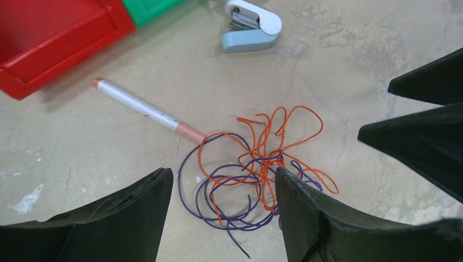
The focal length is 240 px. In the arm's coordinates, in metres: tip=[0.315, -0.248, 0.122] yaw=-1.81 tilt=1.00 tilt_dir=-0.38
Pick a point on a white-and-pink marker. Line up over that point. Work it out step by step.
White-and-pink marker: at (105, 85)
Spot straight below the gripper: (204, 171)
Offset right in the image ≈ -0.102 m
Offset up in the image ≈ 0.084 m
Image right, in the arm's axes = (cos(yaw), sin(yaw)) = (cos(-1.81), sin(-1.81)) = (-0.237, -0.972)
Image up, in the arm's axes = (-sin(yaw), cos(yaw)) = (0.972, -0.237)
Move = offset right * image right + offset up * image up = -0.102 * (-0.237, -0.972) + 0.084 * (0.972, -0.237) = (0.106, 0.079) m
Goal = tip + move = (0.315, -0.248) + (0.106, 0.079) = (0.421, -0.169) m
Length of the move = sqrt(0.106^2 + 0.079^2) = 0.132 m
Lined up before moving (within 0.02 m)? 0.132 >= 0.02, so no
